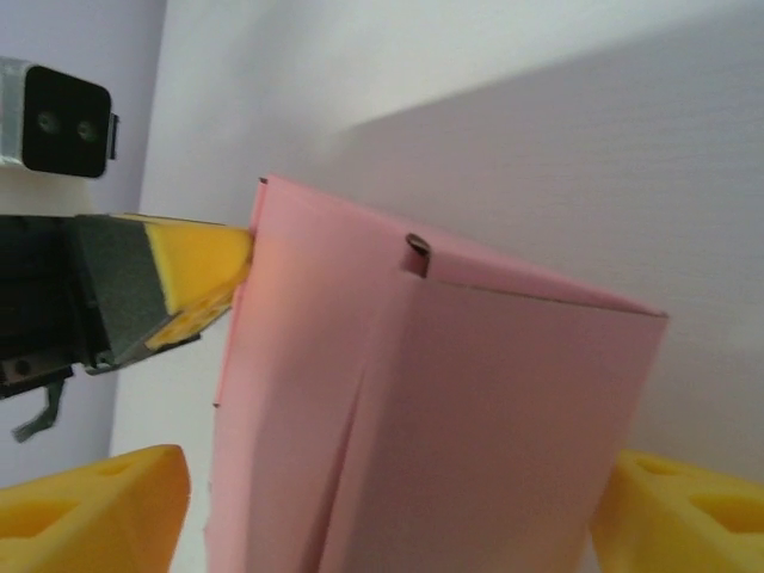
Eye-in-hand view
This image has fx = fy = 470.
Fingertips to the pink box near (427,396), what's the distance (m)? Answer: 0.037
